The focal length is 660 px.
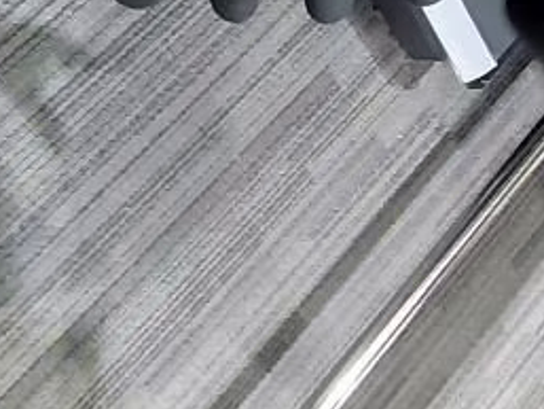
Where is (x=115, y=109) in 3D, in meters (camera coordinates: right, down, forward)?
(-0.143, -0.088, 0.616)

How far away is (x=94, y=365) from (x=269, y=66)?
0.34 metres

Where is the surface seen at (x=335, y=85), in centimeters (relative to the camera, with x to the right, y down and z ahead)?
(6.9, -13.0, 71.2)

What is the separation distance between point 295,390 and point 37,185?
38.9 cm

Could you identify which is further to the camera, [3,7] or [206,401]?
[206,401]

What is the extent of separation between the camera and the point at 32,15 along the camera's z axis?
1.852 ft

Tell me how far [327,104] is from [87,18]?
0.861 ft

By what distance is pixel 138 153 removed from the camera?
63.8 cm

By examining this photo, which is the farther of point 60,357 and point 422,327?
point 422,327

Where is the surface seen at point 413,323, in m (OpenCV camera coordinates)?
(0.185, 0.154, 0.860)

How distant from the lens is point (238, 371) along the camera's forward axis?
29.83 inches

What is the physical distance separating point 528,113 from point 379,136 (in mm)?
243

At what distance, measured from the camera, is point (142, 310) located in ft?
2.24

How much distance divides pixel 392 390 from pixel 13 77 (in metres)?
0.60

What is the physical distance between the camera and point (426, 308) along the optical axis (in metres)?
0.86

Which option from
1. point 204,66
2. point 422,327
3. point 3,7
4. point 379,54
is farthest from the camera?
point 422,327

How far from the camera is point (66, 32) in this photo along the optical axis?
580 millimetres

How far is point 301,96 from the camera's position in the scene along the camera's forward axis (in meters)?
0.70

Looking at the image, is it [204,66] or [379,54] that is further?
[379,54]

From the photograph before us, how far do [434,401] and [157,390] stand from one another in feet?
1.34

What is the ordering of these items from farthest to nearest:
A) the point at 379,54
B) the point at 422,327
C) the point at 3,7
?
the point at 422,327 > the point at 379,54 > the point at 3,7

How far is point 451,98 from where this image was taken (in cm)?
79.1

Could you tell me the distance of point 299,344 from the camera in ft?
2.58
